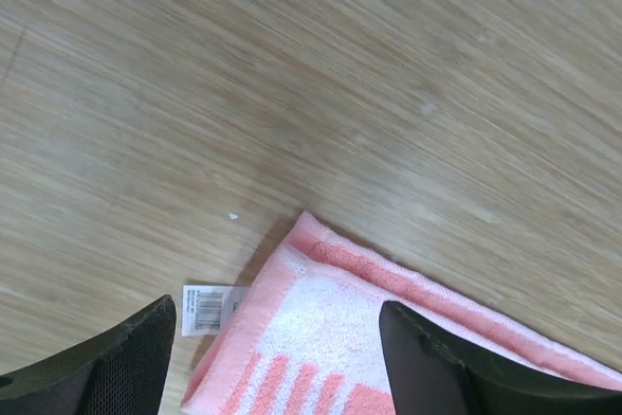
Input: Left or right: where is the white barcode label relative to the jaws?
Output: left
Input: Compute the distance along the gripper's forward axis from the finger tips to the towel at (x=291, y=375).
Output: 11 millimeters
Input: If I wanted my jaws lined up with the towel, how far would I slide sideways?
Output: 4 millimeters to the right
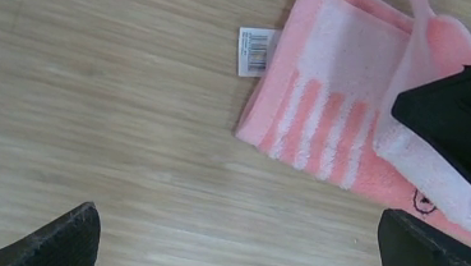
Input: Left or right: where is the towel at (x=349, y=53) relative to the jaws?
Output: right
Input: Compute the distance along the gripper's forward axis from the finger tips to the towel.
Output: 184 millimeters
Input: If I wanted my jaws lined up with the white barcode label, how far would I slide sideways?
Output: 7 millimeters to the right
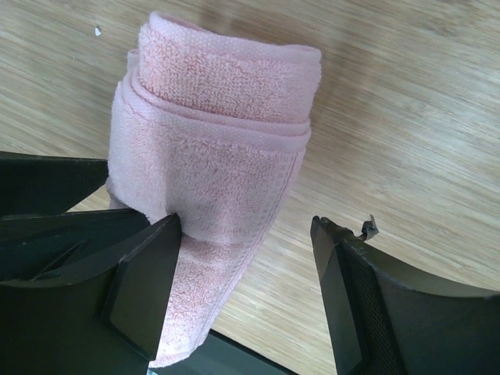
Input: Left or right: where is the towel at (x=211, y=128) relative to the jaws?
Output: left
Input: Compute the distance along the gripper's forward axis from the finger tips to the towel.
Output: 13 millimeters
